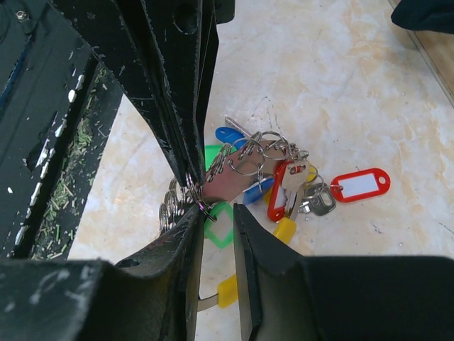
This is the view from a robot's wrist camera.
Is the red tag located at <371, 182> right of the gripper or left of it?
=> Right
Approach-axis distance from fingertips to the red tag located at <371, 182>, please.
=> 0.055m
